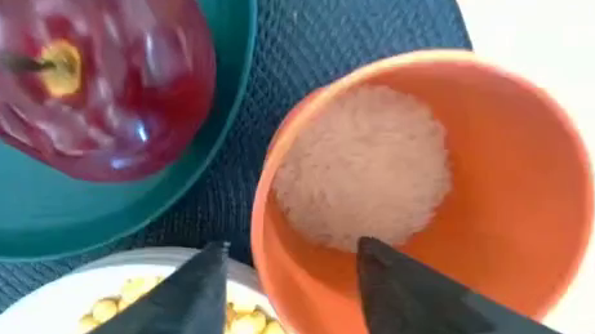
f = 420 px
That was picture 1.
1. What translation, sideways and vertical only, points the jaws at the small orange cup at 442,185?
Slide 2.6 inches right and 0.1 inches up.
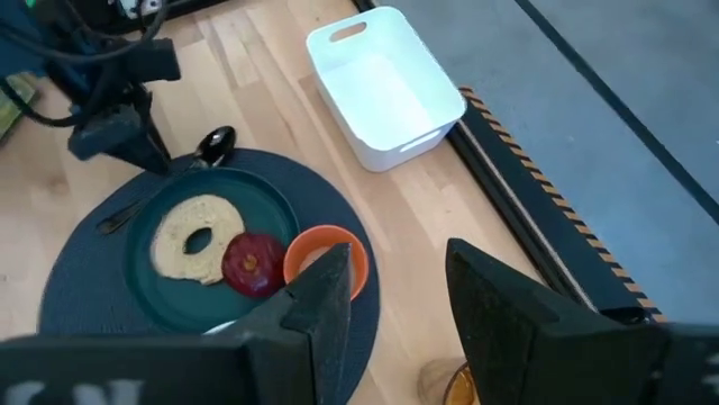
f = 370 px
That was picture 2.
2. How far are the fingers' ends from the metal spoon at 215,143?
Estimated at 16.4 inches.
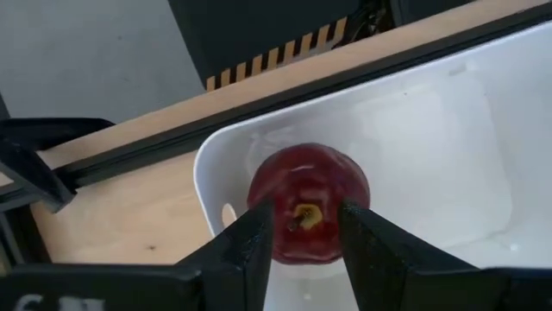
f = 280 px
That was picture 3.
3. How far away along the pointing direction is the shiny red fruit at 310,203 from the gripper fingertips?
0.8 inches or so.
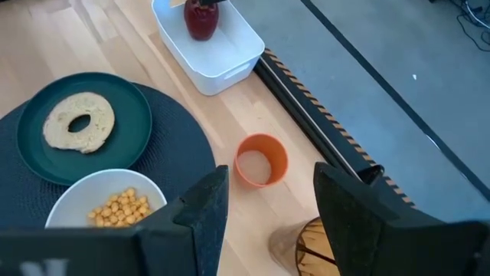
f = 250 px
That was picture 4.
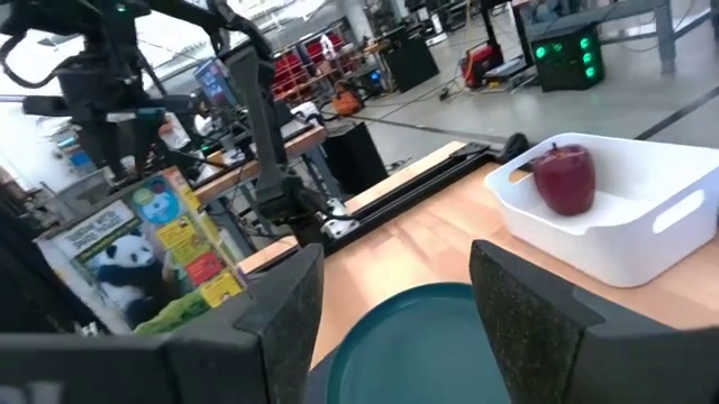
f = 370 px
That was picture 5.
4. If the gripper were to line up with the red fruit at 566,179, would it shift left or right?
Easy: right.
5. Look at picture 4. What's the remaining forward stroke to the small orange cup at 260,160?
It's 11.9 inches.
